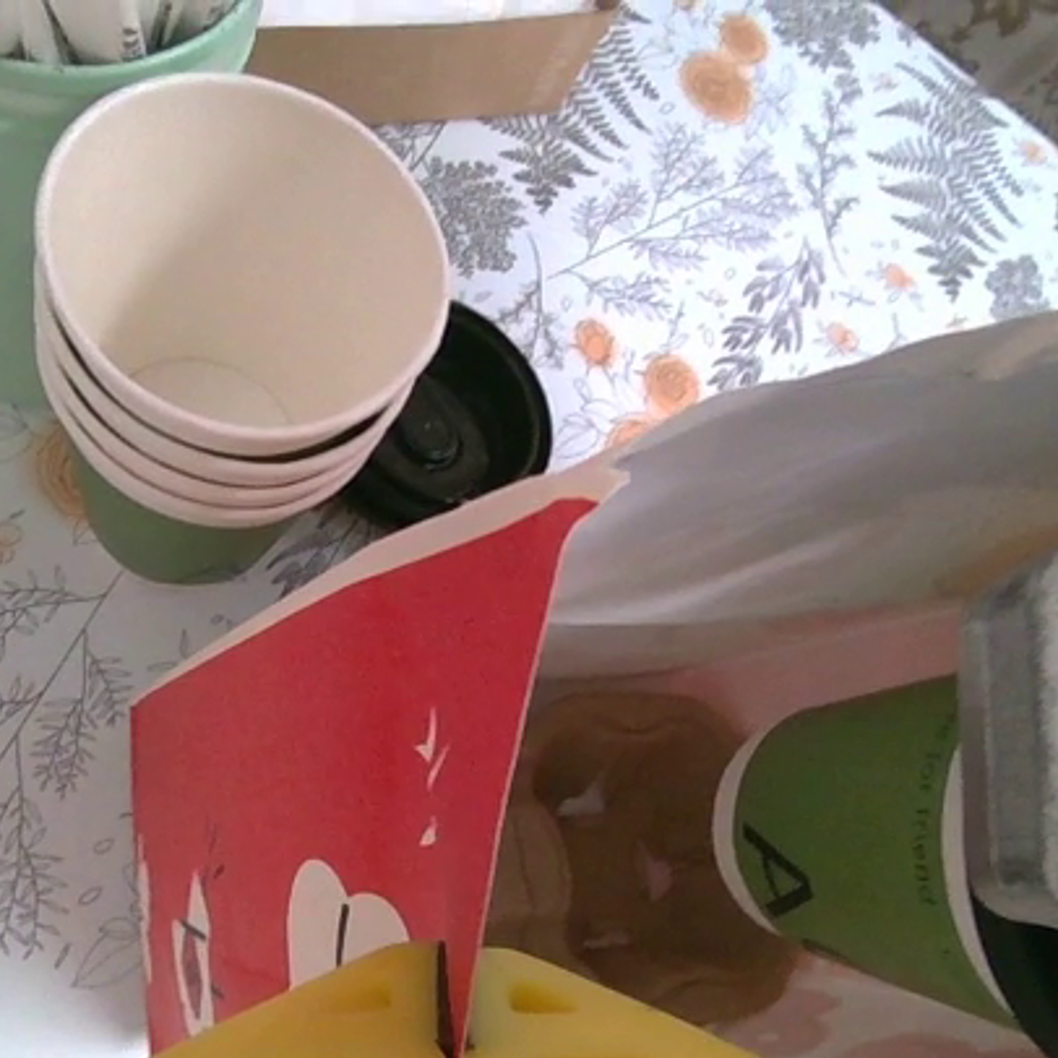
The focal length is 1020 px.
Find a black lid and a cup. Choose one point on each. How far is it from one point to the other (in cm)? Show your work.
Black lid: at (470, 431), depth ≈ 38.2 cm
Cup: at (246, 272), depth ≈ 27.7 cm
Gap across the image ≈ 7.0 cm
Depth gap = 38.2 - 27.7 = 10.5 cm
Distance = √(gap across the image² + depth gap²) = √(7.0² + 10.5²) = 12.6 cm
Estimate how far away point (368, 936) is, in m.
0.11
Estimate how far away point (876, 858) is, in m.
0.20
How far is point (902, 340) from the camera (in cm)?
49.9
